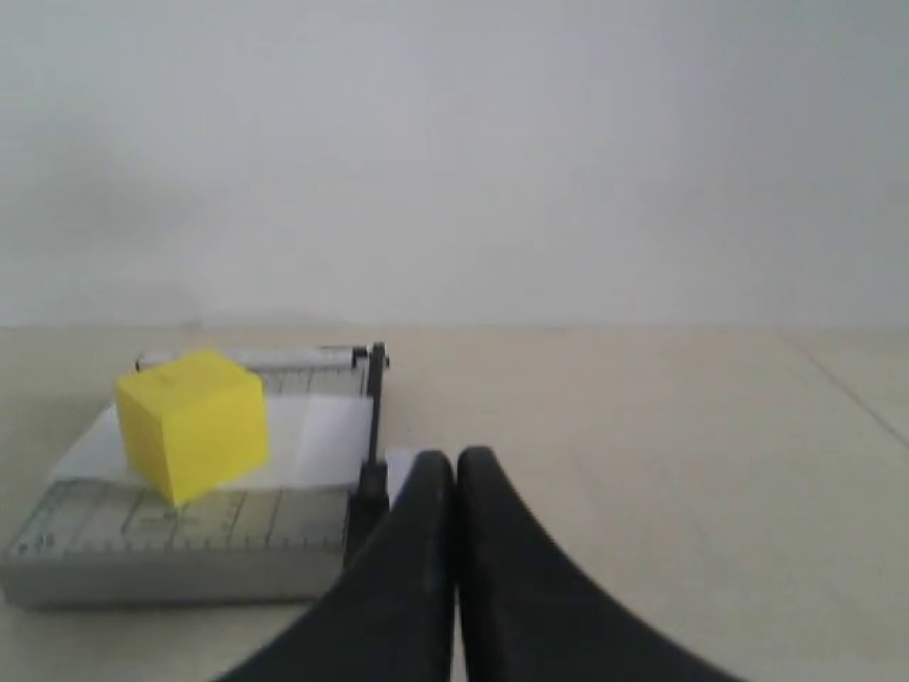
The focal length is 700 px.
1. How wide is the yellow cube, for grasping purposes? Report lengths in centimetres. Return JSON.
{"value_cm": 8.4}
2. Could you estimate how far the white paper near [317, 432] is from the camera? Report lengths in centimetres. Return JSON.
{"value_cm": 45.8}
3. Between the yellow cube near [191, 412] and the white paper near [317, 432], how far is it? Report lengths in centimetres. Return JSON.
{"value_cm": 9.9}
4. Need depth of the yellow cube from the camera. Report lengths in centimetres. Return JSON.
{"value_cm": 37.8}
